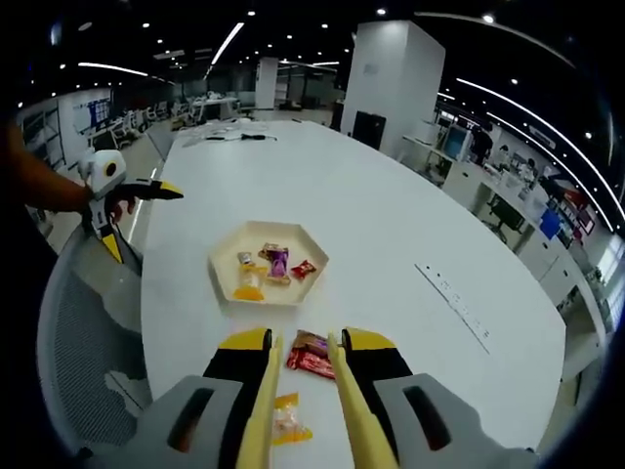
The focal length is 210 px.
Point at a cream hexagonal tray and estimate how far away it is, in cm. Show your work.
Pixel: (250, 236)
Edge pixels: (211, 260), (324, 266)
Size in pixels = √((324 - 211)² + (266 - 260)²) = 113 px
True size ≈ 21.3 cm
Distance = focal length × true size / size in pixels = 210 × 21.3 / 113 = 39.6 cm
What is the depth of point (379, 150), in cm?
261.8
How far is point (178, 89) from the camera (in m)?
4.09
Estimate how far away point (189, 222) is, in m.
0.45
